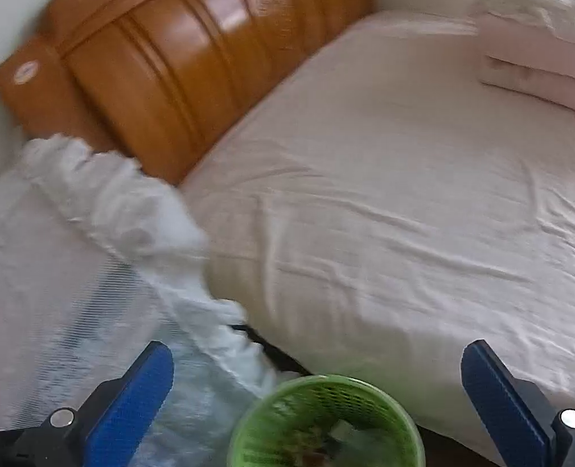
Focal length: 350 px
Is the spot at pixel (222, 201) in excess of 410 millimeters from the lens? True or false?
true
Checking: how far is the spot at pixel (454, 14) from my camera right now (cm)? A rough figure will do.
122 centimeters
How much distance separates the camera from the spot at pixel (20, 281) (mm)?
326 millimeters
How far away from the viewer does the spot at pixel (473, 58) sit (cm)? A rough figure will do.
97 centimeters
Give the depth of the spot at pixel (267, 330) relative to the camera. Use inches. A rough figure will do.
24 inches
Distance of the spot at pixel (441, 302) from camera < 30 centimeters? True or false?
false
